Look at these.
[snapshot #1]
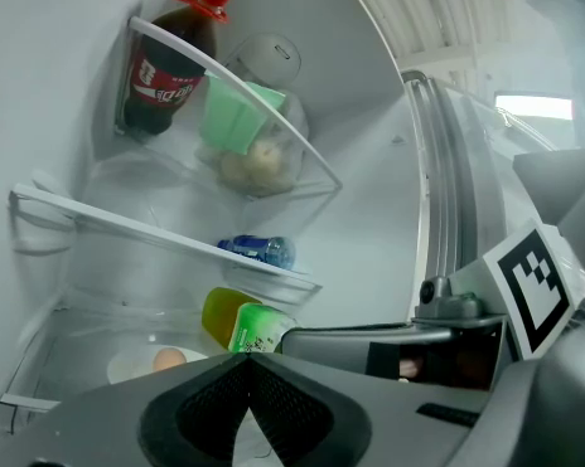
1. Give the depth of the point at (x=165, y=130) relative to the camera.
0.323 m
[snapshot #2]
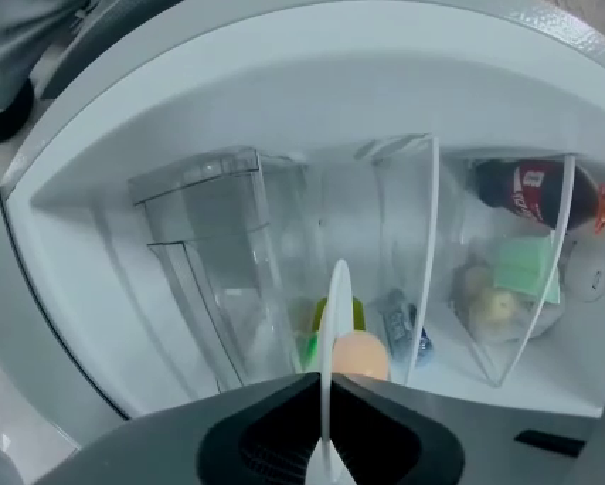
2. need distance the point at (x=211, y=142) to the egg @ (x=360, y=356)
0.174 m
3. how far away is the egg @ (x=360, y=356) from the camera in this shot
0.122 m
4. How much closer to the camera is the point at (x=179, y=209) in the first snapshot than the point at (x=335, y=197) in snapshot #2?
0.084 m
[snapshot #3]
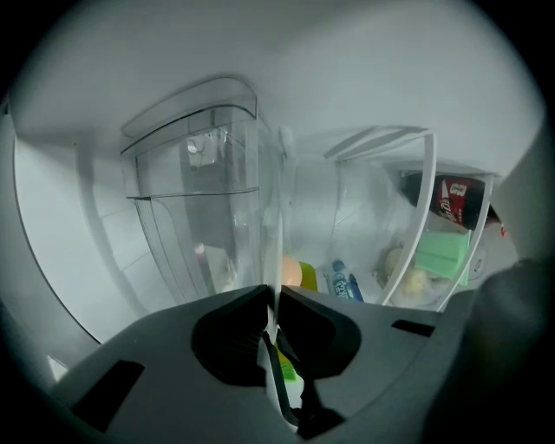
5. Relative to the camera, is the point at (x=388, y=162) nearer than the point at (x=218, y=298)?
no
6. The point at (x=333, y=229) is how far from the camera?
0.390 m
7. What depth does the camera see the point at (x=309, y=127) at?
0.136 m
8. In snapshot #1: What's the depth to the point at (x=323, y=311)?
0.321 m
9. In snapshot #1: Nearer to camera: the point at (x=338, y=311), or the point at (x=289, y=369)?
the point at (x=289, y=369)
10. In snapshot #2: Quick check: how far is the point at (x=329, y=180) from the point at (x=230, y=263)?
0.322 m
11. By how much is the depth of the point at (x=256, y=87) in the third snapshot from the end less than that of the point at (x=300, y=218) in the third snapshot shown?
0.177 m
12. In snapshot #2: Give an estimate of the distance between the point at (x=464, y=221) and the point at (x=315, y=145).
0.430 m
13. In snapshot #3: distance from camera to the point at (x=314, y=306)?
0.069 m
